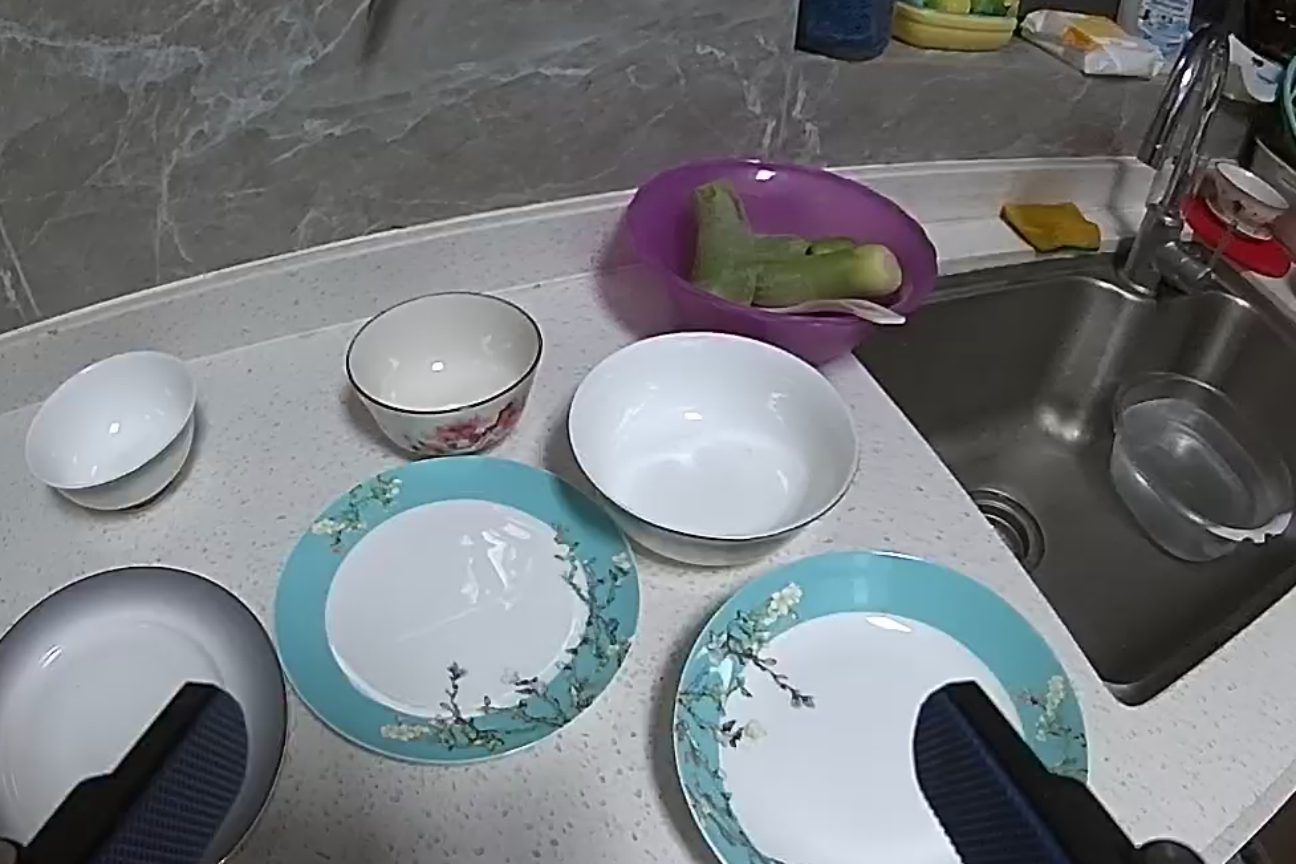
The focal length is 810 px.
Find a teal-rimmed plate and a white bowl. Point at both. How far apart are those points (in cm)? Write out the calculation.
Teal-rimmed plate: at (807, 682), depth ~ 37.4 cm
White bowl: at (718, 442), depth ~ 49.6 cm
Gap in the image plane ~ 12.1 cm
Depth gap = 49.6 - 37.4 = 12.2 cm
Total distance = sqrt(gap in the image plane**2 + depth gap**2) = sqrt(12.1**2 + 12.2**2) = 17.2 cm
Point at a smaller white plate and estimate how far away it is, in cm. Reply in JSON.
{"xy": [92, 664], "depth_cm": 37.2}
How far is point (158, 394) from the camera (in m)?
0.48
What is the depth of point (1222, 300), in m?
0.74
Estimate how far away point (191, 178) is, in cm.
48.5
